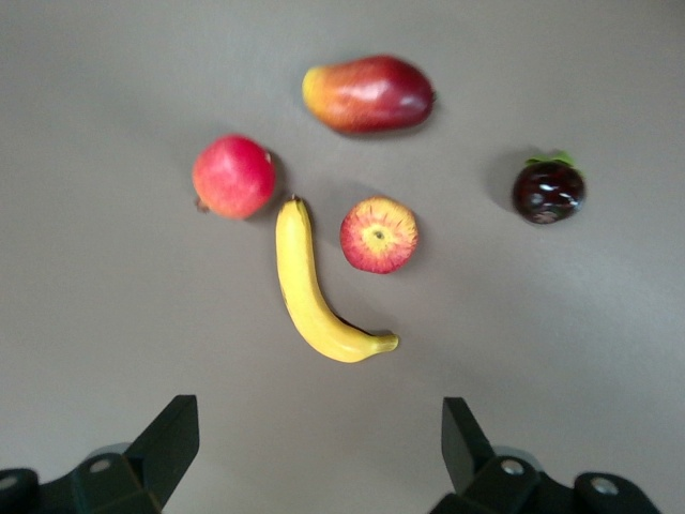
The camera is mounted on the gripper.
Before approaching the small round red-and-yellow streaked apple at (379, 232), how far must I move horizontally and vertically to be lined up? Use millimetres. right: 40 / up: 69
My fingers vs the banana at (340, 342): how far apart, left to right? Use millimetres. right: 5
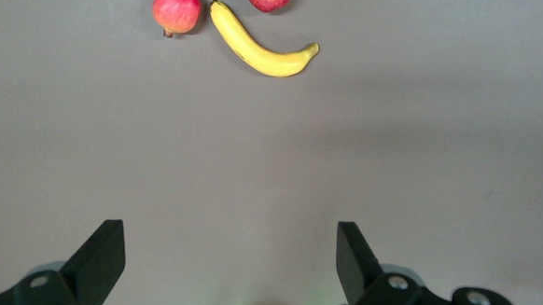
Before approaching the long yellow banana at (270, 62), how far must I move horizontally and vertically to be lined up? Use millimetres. right: 37 / up: 91
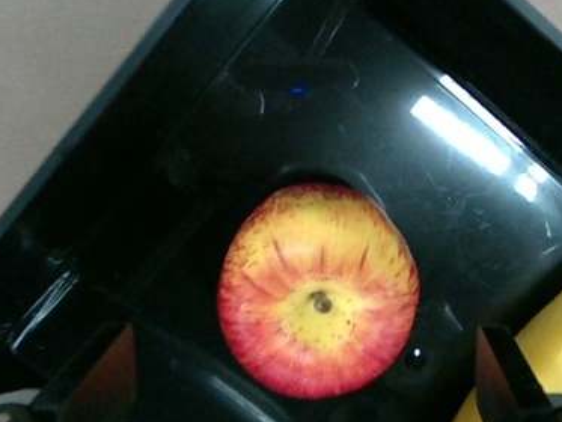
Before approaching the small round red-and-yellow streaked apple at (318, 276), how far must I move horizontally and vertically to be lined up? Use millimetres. right: 2 / up: 16
